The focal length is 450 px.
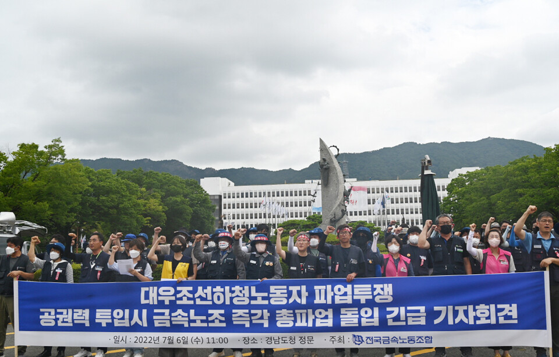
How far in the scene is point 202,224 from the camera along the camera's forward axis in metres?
64.4

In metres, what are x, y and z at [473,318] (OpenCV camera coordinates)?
(2.47, 1.78, 5.79)

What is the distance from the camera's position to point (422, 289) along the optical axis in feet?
19.3

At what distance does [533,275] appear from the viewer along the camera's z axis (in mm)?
5801

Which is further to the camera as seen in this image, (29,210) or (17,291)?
(29,210)

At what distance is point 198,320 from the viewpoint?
613cm

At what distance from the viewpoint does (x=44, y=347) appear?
7074mm

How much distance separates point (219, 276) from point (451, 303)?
3.29m

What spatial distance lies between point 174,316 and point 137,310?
0.53 metres

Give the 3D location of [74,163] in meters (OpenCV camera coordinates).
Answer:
(-15.49, -1.12, 34.22)

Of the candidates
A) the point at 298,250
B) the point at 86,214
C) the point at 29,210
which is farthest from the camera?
the point at 86,214

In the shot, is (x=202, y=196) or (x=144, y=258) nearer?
(x=144, y=258)

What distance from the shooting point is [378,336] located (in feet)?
19.2

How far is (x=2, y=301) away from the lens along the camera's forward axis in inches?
284

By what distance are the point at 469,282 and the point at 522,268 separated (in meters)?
1.55

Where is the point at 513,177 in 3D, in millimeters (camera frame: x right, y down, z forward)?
(18938, -71, 36719)

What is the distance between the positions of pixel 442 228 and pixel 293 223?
52603 mm

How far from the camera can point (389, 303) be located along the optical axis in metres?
5.91

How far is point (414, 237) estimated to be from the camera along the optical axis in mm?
7262

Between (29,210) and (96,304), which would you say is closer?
(96,304)

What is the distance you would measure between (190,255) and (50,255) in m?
2.41

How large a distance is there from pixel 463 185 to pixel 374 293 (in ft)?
164

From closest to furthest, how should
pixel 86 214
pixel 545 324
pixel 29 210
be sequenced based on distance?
pixel 545 324, pixel 29 210, pixel 86 214
